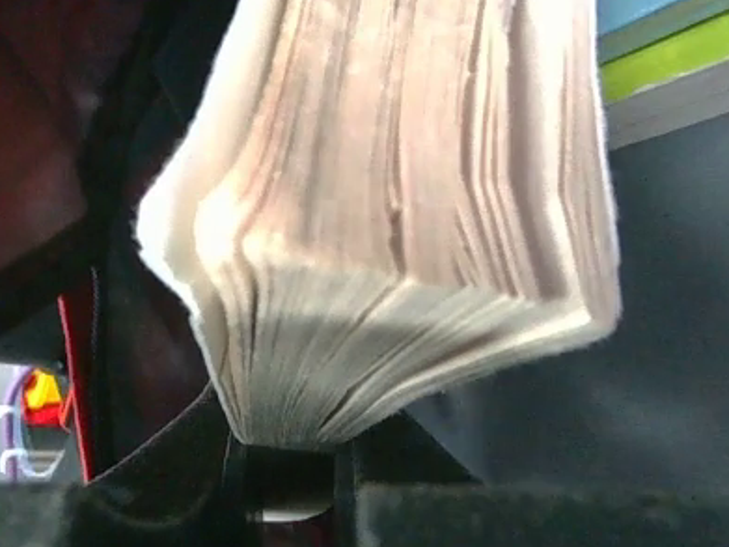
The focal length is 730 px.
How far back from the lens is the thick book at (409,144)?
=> 8.4 centimetres
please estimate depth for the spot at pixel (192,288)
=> 8.0 centimetres
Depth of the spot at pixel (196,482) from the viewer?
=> 8.0 centimetres
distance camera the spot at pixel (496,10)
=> 9.2 centimetres
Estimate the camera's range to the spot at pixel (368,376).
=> 8.8 centimetres
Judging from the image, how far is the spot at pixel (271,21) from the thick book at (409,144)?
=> 2.2 centimetres
